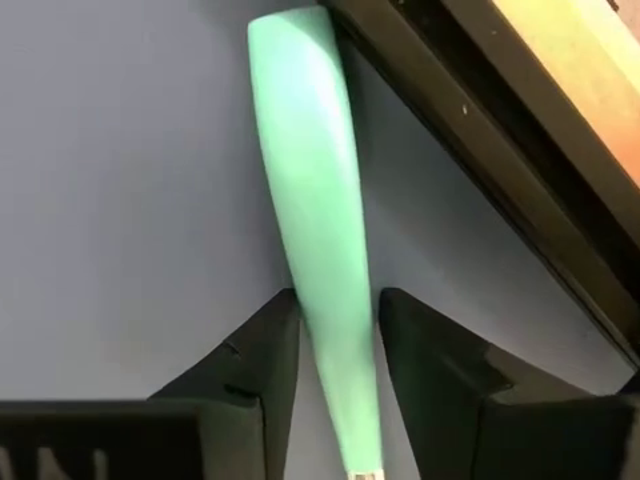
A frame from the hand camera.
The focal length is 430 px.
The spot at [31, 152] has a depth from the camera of 3.6 inches.
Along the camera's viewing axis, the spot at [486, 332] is 3.8 inches out.
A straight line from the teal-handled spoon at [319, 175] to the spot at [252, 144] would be 0.6 inches long.
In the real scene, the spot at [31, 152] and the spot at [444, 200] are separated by 3.5 inches, point to point.
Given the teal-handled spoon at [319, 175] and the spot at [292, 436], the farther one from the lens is the spot at [292, 436].
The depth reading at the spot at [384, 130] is 3.4 inches.
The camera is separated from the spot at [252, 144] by 3.5 inches.
